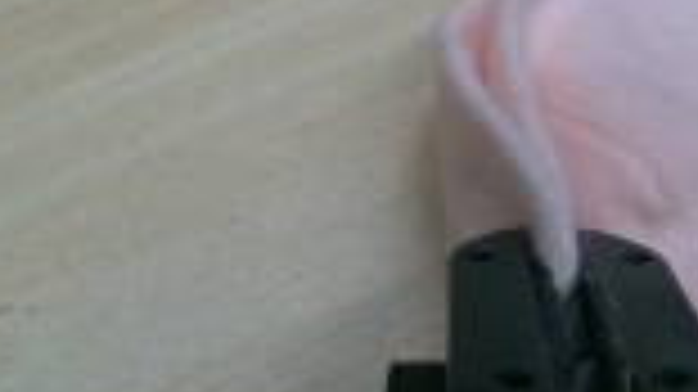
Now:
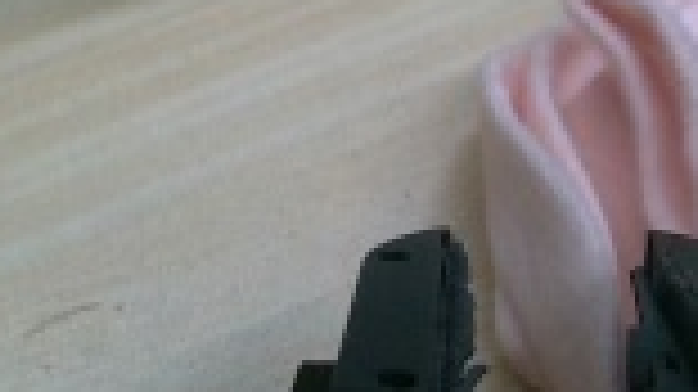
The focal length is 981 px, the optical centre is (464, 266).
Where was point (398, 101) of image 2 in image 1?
[357, 65]
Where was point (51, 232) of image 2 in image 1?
out of view
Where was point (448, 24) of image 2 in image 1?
out of view
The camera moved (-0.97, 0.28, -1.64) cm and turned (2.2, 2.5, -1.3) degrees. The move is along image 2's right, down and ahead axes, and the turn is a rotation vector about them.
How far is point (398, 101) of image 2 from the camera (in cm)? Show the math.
In image 1: (357, 65)
Lens distortion: small
Without the rotation = (357, 65) rotated by (-2.2, -2.5, 1.3) degrees = (319, 100)
Shift in x = 319 - 398 = -79 px
Pixels from centre = 319 - 464 = -145 px
Depth = (focal length * move right - pixels from centre * move ahead) / shift = (981 * (-0.97) - (-145) * (-1.64)) / (-79) = (-951.57 - 237.8) / (-79) = -1189.37 / (-79) = 15.1 cm
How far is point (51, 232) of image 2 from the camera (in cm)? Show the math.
In image 1: out of view, so can't triangulate
Depth by eye ≈ 12.8 cm
